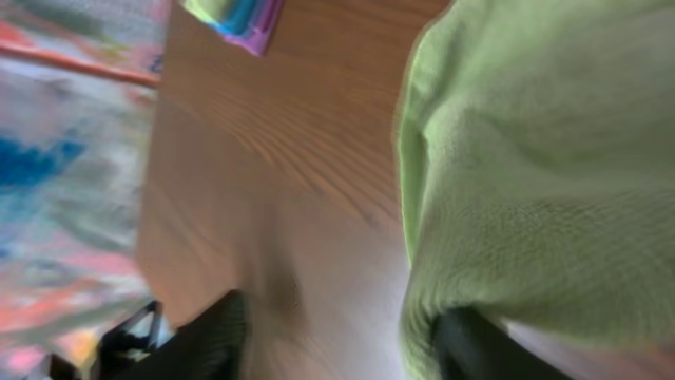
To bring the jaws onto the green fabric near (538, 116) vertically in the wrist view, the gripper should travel 0.8 in up.
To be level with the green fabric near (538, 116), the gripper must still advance 6.1 in.
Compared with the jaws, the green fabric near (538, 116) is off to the right.
